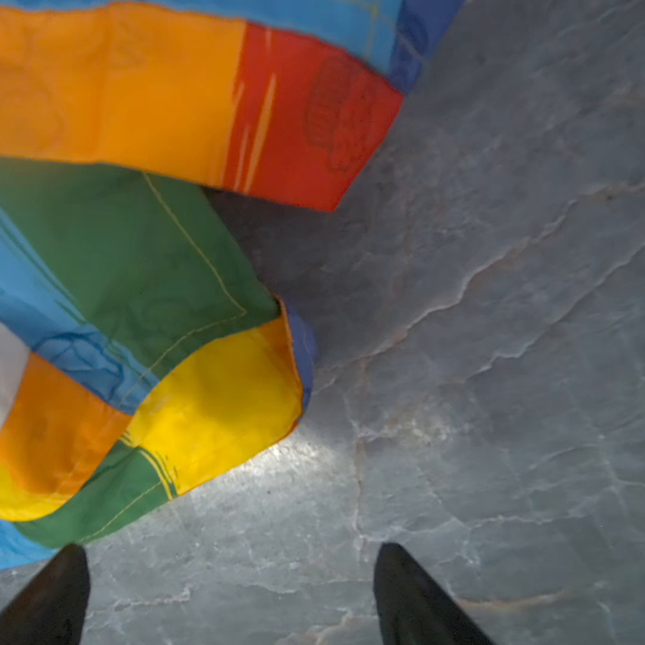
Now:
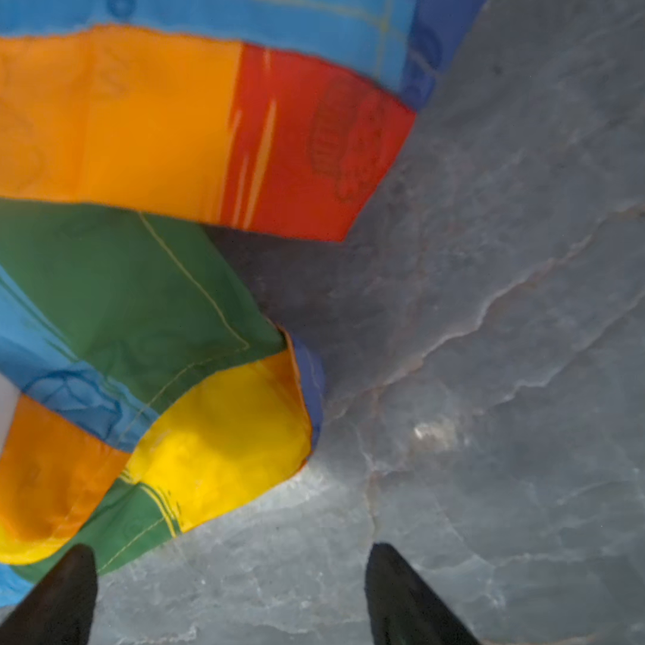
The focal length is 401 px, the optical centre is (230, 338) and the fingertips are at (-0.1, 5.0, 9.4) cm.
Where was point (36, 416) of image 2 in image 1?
[45, 374]
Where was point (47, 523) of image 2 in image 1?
[52, 477]
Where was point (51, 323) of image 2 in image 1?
[62, 284]
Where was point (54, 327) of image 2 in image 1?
[64, 289]
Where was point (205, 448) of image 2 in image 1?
[202, 414]
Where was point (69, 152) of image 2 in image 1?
[87, 117]
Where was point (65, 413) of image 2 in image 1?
[72, 373]
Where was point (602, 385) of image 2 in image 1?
[571, 356]
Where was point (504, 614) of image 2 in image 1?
[479, 574]
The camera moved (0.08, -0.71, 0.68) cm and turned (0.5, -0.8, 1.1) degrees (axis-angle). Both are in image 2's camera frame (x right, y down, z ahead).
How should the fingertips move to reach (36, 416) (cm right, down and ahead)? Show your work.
In image 1: (45, 374)
Lens distortion: small
Without the rotation = (45, 374) rotated by (-0.5, 0.8, -1.1) degrees = (52, 381)
Disparity in y = 381 − 416 = -35 px
Pixels from centre = 381 − 338 = 43 px
Depth = (focal length × move down − pixels from centre × move ahead) / disparity = (401 × (-0.71) − 43 × 0.68) / (-35) = (-284.71 − 29.24) / (-35) = -313.95 / (-35) = 9.0 cm
Right of the camera ≈ -4.3 cm
Down from the camera ≈ 1.6 cm
From the fingertips = (right, down, depth) − fingertips = (-4.3, 1.6, 9.0) − (-0.1, 5.0, 9.4) = (-4.2, -3.4, -0.4) cm
Between the fingers? no
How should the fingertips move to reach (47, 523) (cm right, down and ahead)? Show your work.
In image 1: (52, 477)
Lens distortion: small
Without the rotation = (52, 477) rotated by (-0.5, 0.8, -1.1) degrees = (61, 483)
Disparity in y = 483 − 523 = -40 px
Pixels from centre = 483 − 338 = 145 px
Depth = (focal length × move down − pixels from centre × move ahead) / disparity = (401 × (-0.71) − 145 × 0.68) / (-40) = (-284.71 − 98.6) / (-40) = -383.31 / (-40) = 9.6 cm
Right of the camera ≈ -4.4 cm
Down from the camera ≈ 4.2 cm
From the fingertips = (right, down, depth) − fingertips = (-4.4, 4.2, 9.6) − (-0.1, 5.0, 9.4) = (-4.3, -0.8, 0.2) cm
Between the fingers? maybe
